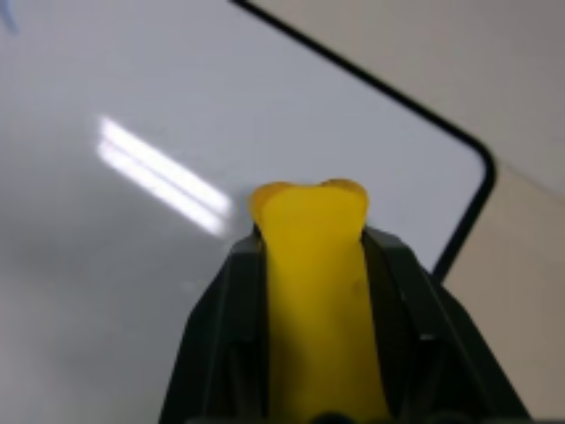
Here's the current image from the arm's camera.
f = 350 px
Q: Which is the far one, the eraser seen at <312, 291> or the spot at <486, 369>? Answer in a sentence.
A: Between the eraser seen at <312, 291> and the spot at <486, 369>, the more distant from the lens is the eraser seen at <312, 291>.
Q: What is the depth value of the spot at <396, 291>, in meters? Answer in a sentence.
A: The range from the camera to the spot at <396, 291> is 0.070 m.
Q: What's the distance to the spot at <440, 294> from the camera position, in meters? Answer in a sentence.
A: The photo places the spot at <440, 294> at a depth of 0.069 m.
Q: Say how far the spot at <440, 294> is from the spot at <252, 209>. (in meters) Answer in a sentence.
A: From the spot at <440, 294> to the spot at <252, 209> it is 0.054 m.
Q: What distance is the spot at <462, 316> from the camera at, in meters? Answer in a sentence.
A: From the lens, the spot at <462, 316> is about 0.067 m away.
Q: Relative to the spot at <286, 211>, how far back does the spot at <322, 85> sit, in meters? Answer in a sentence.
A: The spot at <322, 85> sits deeper in the scene than the spot at <286, 211>, by 0.037 m.
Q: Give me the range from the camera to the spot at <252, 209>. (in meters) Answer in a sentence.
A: The photo places the spot at <252, 209> at a depth of 0.101 m.
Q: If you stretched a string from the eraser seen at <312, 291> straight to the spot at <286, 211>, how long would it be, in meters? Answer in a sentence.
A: Measured point to point, the eraser seen at <312, 291> and the spot at <286, 211> are 0.023 m apart.
